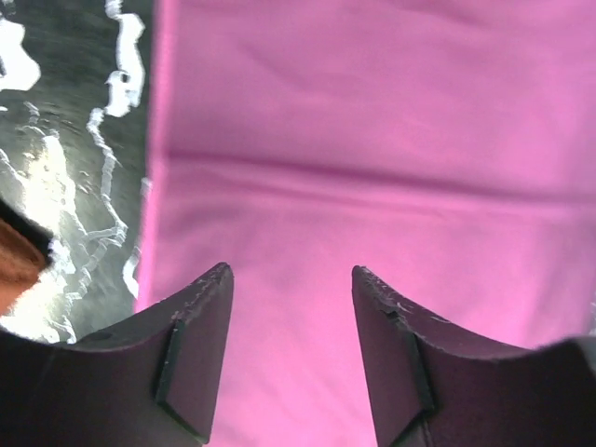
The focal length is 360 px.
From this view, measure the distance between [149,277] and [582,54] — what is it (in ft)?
1.32

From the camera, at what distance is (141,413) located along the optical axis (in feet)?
0.21

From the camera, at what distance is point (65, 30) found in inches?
6.97

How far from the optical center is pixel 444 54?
0.870 ft

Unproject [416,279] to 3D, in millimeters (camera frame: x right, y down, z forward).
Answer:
(97, 44, 300)

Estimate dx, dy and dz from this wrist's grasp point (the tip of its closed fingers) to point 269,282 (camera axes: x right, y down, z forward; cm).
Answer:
(-1.8, 1.9, 9.9)

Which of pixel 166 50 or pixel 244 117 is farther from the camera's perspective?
pixel 244 117

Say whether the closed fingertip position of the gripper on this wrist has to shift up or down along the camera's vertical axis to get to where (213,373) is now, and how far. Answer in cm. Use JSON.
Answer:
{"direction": "down", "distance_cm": 2.8}

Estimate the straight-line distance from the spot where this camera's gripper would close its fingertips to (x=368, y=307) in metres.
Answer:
0.04

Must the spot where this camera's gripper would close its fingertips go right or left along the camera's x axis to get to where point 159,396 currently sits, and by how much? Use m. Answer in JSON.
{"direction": "left", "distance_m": 0.025}

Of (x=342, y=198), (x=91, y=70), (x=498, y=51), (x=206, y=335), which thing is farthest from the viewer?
(x=498, y=51)

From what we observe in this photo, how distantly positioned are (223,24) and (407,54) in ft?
0.42

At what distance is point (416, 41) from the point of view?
0.25m

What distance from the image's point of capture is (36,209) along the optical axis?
18.8 cm

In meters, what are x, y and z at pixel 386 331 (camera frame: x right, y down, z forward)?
(0.023, 0.028, 0.096)

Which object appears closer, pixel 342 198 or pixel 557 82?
pixel 342 198

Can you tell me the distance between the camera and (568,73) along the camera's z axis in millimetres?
319

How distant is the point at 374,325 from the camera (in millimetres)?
111

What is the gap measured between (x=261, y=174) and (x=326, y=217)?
0.184 ft

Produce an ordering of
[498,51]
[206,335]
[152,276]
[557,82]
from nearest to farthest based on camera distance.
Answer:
[206,335], [152,276], [498,51], [557,82]

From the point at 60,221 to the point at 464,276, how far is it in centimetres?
30.6

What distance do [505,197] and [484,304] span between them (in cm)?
10.1

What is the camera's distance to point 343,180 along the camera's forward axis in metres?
0.25

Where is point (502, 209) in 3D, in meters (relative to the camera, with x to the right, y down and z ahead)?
(0.182, -0.016, 0.322)

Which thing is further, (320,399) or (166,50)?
(320,399)

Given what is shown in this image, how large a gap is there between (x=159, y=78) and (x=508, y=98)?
271 millimetres

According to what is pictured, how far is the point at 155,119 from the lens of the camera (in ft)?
0.66
